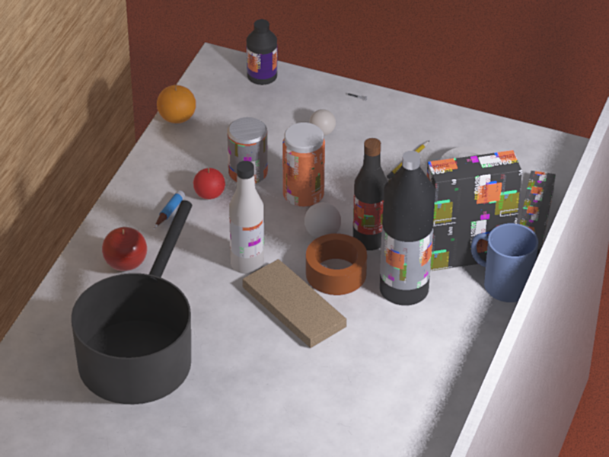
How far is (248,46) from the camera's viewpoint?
3.984 metres

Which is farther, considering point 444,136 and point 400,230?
point 444,136

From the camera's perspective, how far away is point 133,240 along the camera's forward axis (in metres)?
3.612

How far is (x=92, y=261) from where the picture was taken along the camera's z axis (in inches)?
144.56

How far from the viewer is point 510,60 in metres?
5.150

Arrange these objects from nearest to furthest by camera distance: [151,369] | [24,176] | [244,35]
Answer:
[151,369]
[24,176]
[244,35]

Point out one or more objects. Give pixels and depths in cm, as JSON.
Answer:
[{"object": "pot", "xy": [135, 330], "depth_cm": 354.3}, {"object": "marker", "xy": [170, 207], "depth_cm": 375.0}]

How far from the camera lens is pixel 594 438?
167.34 inches

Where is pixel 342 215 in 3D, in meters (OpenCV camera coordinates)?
(0.069, -0.024, 3.763)

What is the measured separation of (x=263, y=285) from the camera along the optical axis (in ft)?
11.808

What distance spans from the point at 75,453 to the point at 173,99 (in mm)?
834

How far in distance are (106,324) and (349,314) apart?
42.4cm

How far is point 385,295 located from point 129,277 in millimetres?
455

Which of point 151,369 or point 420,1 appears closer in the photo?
point 151,369

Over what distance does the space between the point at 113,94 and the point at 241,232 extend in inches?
29.75

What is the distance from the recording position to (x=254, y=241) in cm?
359.9

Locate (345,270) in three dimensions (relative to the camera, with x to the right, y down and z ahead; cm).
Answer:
(7.3, 7.4, 359.0)

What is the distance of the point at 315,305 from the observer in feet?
11.690
